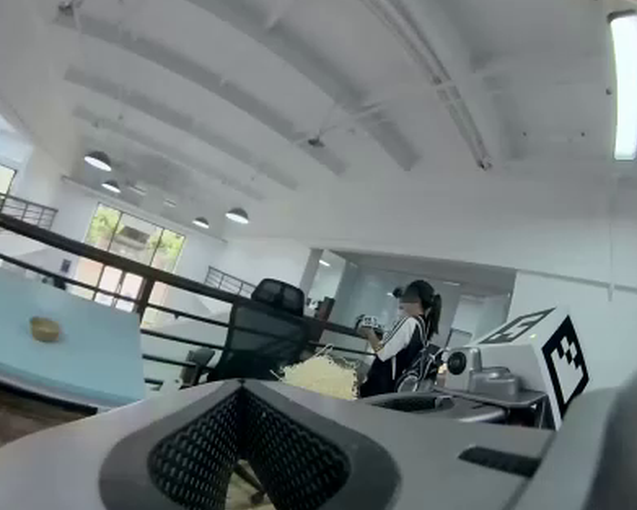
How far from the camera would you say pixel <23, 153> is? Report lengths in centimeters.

261.6 centimeters

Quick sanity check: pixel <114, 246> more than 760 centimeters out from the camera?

no

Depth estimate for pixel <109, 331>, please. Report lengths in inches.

29.4 inches

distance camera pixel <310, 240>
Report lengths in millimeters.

5191 millimeters

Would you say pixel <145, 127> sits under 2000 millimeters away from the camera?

no

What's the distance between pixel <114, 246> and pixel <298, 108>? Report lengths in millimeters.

5864 millimeters

